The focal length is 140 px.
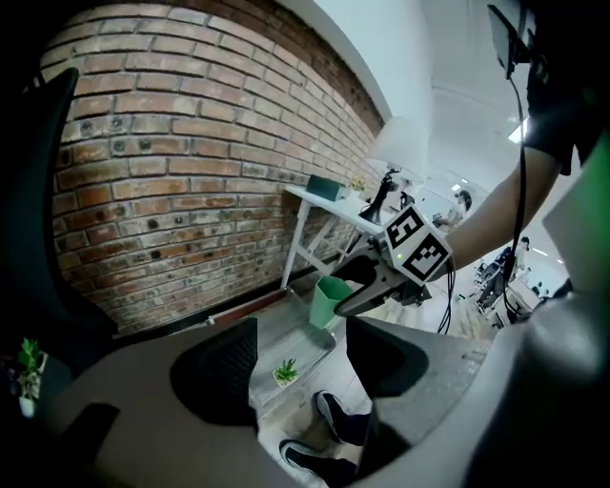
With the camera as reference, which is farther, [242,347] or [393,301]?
[393,301]

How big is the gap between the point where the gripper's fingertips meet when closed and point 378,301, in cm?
13.5

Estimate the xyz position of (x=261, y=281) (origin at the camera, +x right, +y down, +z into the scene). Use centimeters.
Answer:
(-28.7, 23.8, 91.8)

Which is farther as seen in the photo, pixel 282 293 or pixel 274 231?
pixel 274 231

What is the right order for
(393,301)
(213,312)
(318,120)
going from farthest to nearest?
(393,301) > (213,312) > (318,120)

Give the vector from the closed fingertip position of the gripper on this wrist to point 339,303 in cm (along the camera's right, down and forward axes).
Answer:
(4.7, 3.9, 10.9)

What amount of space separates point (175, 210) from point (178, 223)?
0.05 meters

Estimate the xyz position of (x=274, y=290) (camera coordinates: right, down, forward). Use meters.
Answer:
(-0.244, 0.350, 1.093)

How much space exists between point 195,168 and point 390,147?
59.5 centimetres

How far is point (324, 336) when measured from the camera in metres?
0.48

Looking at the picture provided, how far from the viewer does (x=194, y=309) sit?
615 mm

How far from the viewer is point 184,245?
0.45 meters

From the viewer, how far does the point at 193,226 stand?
44.4cm

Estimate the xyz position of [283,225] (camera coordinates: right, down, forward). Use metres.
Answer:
(-0.120, -0.112, 0.789)

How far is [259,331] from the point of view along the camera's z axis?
1.493 ft

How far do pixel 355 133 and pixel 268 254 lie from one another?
96.5 centimetres

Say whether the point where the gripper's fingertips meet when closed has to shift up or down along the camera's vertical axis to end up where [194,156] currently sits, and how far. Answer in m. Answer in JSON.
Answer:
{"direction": "up", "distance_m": 0.325}

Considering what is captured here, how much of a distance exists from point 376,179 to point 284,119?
1321 mm

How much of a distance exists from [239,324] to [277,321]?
1.654 feet

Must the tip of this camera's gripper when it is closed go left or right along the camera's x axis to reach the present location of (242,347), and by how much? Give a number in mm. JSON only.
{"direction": "left", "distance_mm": 43}

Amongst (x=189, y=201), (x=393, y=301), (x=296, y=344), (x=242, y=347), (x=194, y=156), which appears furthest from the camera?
(x=393, y=301)

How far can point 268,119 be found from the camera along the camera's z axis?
0.42 meters

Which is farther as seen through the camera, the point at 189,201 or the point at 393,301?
the point at 393,301

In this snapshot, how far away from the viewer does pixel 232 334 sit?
0.06 meters

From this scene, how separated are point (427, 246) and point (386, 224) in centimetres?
8.4

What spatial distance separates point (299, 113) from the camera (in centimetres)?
48.3

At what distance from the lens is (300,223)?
2.135 ft
